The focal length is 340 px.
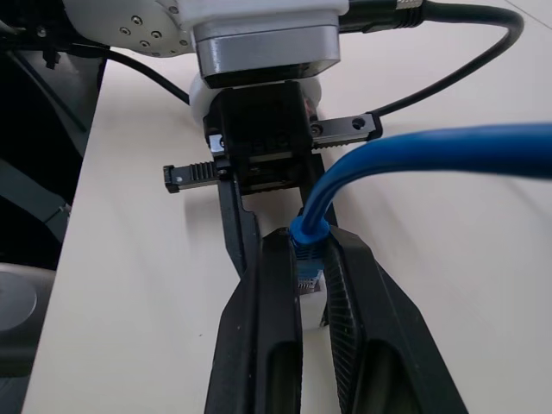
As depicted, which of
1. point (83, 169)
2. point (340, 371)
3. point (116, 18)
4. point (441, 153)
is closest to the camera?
point (441, 153)

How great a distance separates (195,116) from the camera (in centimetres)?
16.0

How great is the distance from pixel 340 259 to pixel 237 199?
6.9cm

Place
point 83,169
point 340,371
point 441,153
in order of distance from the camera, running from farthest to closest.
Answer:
point 83,169 > point 340,371 > point 441,153

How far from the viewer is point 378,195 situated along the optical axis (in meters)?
0.224

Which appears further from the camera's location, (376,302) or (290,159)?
(290,159)

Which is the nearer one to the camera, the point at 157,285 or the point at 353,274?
the point at 353,274

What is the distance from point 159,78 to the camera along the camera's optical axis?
9.34 inches

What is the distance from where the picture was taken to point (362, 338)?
6.1 cm

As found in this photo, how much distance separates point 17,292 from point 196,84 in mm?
272

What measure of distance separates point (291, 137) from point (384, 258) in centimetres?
10.4

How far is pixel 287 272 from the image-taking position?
7.3cm

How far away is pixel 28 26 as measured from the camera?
0.180 metres

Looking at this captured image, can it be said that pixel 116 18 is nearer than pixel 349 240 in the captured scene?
No

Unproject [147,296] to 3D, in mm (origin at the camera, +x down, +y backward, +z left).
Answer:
(48, -184, 68)

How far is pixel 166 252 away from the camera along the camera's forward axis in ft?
0.652

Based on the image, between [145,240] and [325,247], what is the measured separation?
147mm

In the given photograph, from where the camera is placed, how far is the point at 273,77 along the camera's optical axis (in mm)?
111

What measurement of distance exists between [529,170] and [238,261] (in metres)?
0.102

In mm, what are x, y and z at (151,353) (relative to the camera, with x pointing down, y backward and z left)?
(73, -168, 60)

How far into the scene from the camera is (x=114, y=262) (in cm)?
19.6

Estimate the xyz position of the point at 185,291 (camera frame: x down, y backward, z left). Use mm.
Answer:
(46, -185, 47)

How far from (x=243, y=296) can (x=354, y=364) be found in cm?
2.5
